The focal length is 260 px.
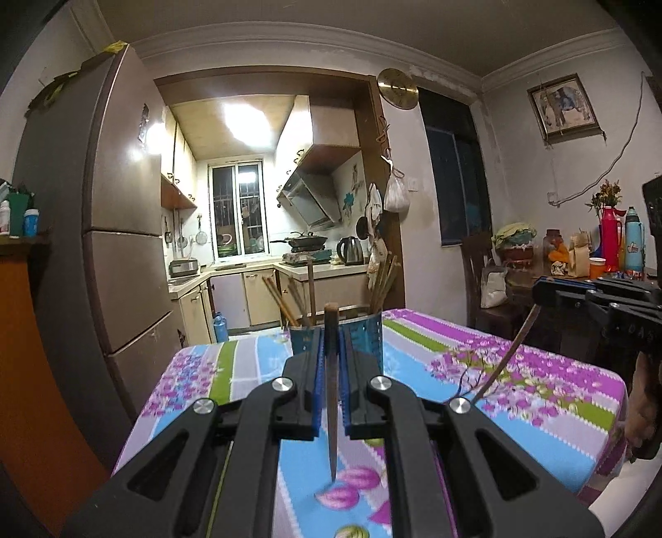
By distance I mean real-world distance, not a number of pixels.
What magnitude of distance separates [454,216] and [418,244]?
1.706 feet

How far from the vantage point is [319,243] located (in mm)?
2286

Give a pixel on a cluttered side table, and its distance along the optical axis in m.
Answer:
(524, 279), 0.938 m

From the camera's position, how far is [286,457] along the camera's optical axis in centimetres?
25.5

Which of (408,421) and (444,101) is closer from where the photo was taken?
(408,421)

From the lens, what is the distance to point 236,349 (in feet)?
2.091

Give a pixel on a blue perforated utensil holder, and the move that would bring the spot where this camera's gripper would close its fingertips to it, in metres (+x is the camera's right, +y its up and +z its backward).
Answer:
[367,337], offset (0.056, -0.063, -0.252)

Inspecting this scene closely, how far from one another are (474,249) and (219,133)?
276.7cm

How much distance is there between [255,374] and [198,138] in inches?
111.26

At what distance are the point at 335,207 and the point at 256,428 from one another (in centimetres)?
234.5

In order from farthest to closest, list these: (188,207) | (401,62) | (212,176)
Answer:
(212,176) > (188,207) > (401,62)

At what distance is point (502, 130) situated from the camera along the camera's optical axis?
5.640ft

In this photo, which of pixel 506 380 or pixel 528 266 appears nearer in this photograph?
pixel 506 380

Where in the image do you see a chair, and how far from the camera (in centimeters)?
[473,270], 170.3 centimeters

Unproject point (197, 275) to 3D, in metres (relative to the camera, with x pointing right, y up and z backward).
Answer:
(-1.490, -0.018, -2.568)

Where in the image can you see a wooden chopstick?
(332, 394)

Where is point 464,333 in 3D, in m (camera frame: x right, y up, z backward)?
(0.335, -0.151, -0.565)

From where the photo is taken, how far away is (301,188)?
2368mm

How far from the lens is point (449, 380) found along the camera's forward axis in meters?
0.383

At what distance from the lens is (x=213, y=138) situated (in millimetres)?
2408

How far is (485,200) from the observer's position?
1.964 metres
